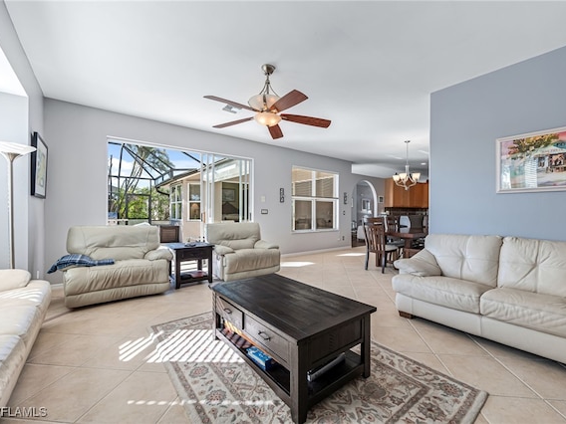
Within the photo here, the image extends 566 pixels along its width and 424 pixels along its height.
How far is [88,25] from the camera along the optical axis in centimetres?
231

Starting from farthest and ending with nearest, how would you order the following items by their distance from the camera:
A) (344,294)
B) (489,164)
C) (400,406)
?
(344,294)
(489,164)
(400,406)

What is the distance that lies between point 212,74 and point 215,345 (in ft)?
9.21

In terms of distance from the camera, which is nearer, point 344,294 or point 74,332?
point 74,332

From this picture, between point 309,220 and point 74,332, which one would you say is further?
point 309,220

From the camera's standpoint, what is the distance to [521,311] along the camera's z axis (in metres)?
1.88

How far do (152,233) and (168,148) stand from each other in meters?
1.66

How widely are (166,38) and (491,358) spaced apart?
3.81 m

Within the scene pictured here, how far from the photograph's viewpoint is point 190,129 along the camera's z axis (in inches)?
200

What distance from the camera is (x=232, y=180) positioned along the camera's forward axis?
235 inches

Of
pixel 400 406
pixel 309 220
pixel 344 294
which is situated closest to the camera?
pixel 400 406

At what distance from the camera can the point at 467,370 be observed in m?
1.81

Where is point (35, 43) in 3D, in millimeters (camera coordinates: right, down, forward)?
(-2285, -1569, 2588)

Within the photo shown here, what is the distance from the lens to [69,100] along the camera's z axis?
3895 millimetres

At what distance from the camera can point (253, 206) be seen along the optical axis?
19.3 ft

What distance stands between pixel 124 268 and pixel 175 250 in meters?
0.75

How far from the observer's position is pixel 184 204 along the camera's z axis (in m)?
7.83

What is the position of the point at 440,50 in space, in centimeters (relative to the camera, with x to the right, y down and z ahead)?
(153, -156, 247)

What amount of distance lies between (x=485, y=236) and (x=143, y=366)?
3349 mm

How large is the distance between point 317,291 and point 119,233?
10.00 feet

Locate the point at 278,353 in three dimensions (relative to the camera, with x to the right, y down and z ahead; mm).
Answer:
(-20, 816, 1525)

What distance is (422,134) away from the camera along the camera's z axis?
5173 mm

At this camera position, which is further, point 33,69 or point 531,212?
point 33,69
